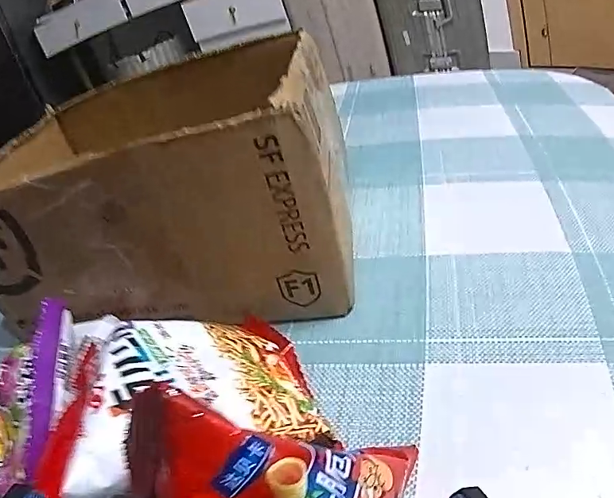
Please tell me whether the white-and-red snack bag at (207, 380) or the box at (176, 206) is farther from the camera.
(1) the white-and-red snack bag
(2) the box
(2) the box
Taking the point at (293, 99) as the reference, how far behind it is the point at (592, 241) in depth?
(1) 0.082 m
(2) 0.030 m
(3) 0.050 m
(4) 0.135 m
(3) 0.050 m
When you look at this photo, can you tell me which of the two, the point at (231, 3) or the point at (324, 240), is positioned farther away from the camera that took it?
(1) the point at (231, 3)
(2) the point at (324, 240)
(1) the point at (231, 3)
Between the point at (267, 452) and the point at (264, 260), which is nearer the lens?
(1) the point at (267, 452)
(2) the point at (264, 260)
(1) the point at (267, 452)
What's the length of the vector from the point at (267, 452) to the box at (176, 206)?
(1) 0.253 m
(2) 0.538 m
(3) 0.119 m
(4) 1.144 m
(3) 0.119 m
Distance of the white-and-red snack bag at (207, 380) relative to the point at (264, 260)?
(1) 0.070 m
(2) 0.135 m
(3) 0.261 m
(1) 0.070 m
Give me the depth of the point at (437, 171).
(1) 0.167 m
(2) 0.317 m
(3) 0.601 m
(4) 0.088 m
(2) 0.317 m
I want to know how far the point at (437, 171) is from the point at (231, 3).
(1) 1.538 m
(2) 2.245 m
(3) 3.276 m
(4) 4.781 m
(1) 1.538 m
